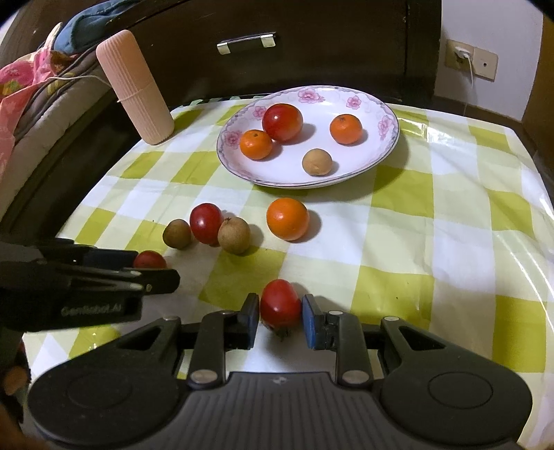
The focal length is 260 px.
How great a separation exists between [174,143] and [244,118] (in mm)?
125

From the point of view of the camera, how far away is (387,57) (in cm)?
27.1

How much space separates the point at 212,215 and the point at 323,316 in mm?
137

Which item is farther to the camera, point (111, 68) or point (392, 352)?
point (111, 68)

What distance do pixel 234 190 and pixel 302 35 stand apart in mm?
254

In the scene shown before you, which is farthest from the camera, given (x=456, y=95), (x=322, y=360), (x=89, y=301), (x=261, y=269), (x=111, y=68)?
(x=456, y=95)

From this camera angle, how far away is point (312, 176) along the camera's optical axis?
229 mm

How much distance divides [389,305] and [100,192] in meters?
0.387

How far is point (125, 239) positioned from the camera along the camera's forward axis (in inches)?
9.69

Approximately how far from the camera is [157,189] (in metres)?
0.281

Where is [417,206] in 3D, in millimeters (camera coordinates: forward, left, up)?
(196, -117, 29)

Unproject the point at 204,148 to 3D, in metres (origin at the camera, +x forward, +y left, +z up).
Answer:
(0.309, 0.096, 0.119)

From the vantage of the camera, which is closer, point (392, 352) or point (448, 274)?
point (392, 352)

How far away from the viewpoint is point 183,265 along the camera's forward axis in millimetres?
214

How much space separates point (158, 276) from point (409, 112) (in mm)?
320

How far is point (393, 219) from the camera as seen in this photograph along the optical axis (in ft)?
0.638

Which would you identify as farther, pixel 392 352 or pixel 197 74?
pixel 197 74

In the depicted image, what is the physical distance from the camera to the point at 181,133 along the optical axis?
0.351 metres

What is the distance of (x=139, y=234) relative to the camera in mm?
246

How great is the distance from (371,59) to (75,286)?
40.5 cm

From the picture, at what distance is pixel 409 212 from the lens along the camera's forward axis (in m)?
0.195

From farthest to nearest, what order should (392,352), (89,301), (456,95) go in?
1. (456,95)
2. (89,301)
3. (392,352)

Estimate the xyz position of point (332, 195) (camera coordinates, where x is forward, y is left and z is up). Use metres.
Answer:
(0.221, -0.047, 0.040)
